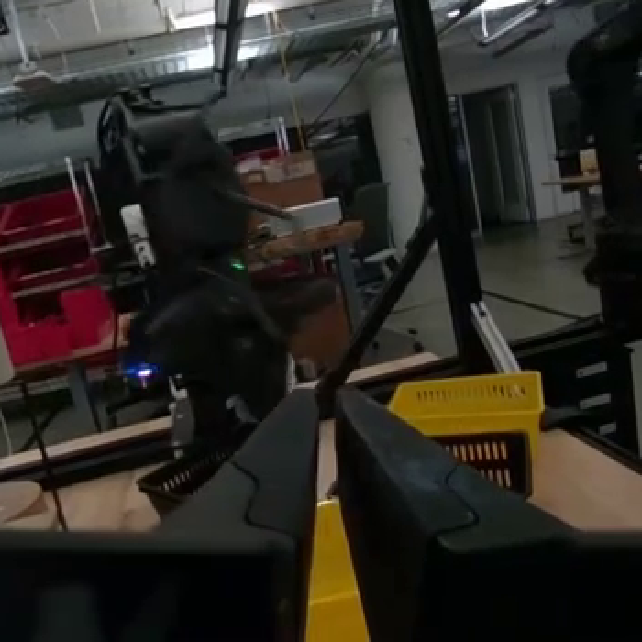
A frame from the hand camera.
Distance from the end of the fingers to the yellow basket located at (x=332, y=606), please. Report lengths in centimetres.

Estimated at 37.7 centimetres.

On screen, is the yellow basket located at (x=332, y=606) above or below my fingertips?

In the photo, the yellow basket located at (x=332, y=606) is below the fingertips.

